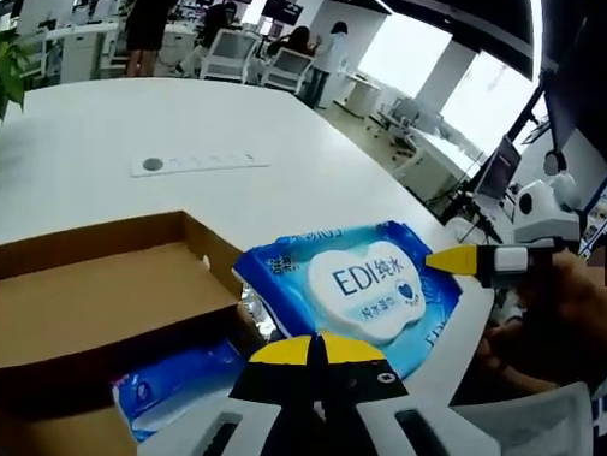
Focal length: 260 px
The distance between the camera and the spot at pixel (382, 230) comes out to 21 cm.
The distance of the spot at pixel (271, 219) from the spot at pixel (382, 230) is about 24 cm.
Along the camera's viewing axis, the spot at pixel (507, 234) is 64 cm out.
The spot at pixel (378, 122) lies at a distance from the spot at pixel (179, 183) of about 505 cm.
